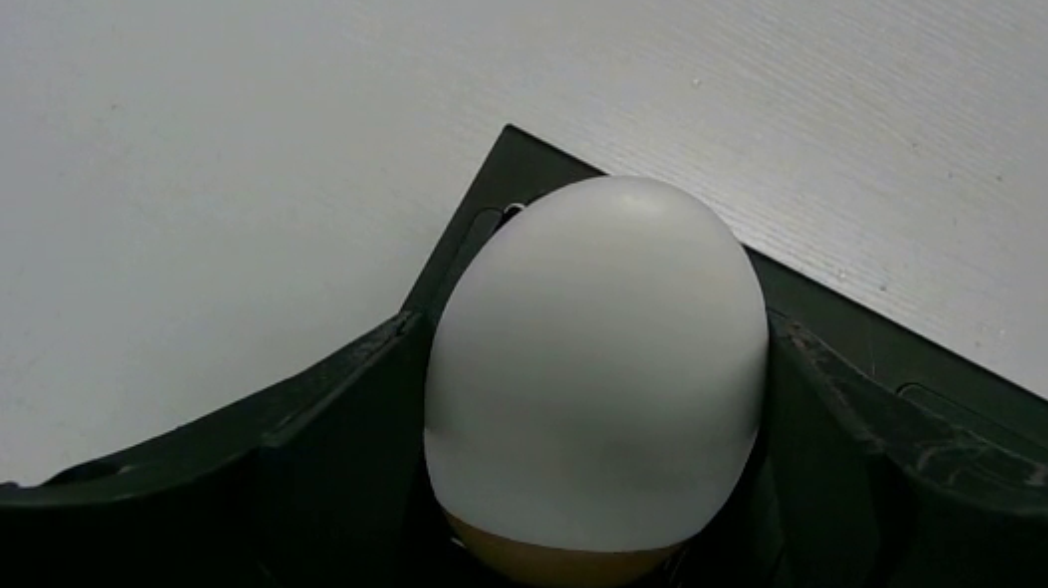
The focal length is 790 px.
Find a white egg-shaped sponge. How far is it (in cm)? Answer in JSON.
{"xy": [594, 329], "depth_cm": 13.0}
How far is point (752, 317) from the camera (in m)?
0.141
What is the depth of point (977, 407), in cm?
17.2
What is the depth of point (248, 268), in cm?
29.9
